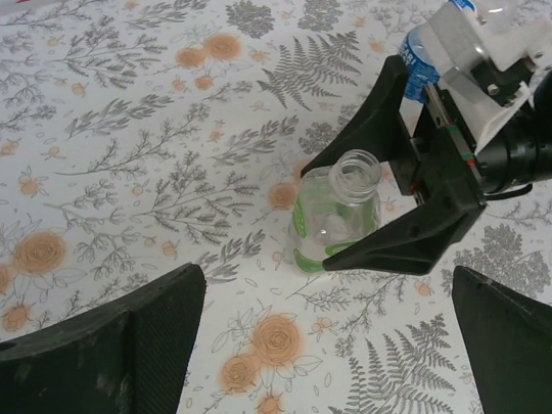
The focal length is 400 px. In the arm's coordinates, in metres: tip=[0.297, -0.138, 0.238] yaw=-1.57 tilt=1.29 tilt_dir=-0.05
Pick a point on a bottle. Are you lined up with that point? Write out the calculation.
Bottle: at (337, 203)
Spot straight below the gripper: (284, 346)
Gap right in the image: about 0.024 m
Gap up in the image: about 0.079 m
Image right, in the arm's axes = (cos(yaw), sin(yaw)) = (cos(-1.57), sin(-1.57)) = (0.001, -1.000)
Image up, in the arm's axes = (-sin(yaw), cos(yaw)) = (1.000, 0.001)
Move = gap right * image right + gap up * image up = 0.024 * (0.001, -1.000) + 0.079 * (1.000, 0.001) = (0.079, -0.024) m
Target = tip + move = (0.297, -0.138) + (0.079, -0.024) = (0.376, -0.162) m
Distance to move = sqrt(0.079^2 + (-0.024)^2) = 0.083 m
Lined up (within 0.02 m)? 0.083 >= 0.02, so no
